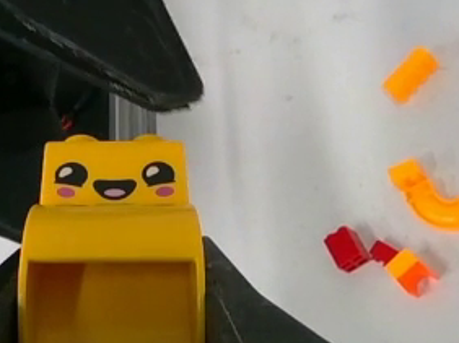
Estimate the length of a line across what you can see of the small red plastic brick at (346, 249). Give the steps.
Physical size ≈ 2.3 cm
Edge pixels: (335, 232), (358, 267)
Size in the image = √((358 − 335)² + (267 − 232)²) = 42 px
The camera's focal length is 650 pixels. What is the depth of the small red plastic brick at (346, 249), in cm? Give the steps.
Distance from the camera = focal length × physical size ÷ size in the image = 650 × 2.3 ÷ 42 = 35.6 cm
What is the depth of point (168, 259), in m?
0.11
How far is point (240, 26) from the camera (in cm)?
49.2
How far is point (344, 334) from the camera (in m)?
0.36
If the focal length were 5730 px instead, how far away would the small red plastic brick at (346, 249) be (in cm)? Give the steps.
Distance from the camera = focal length × physical size ÷ size in the image = 5730 × 2.3 ÷ 42 = 313.8 cm
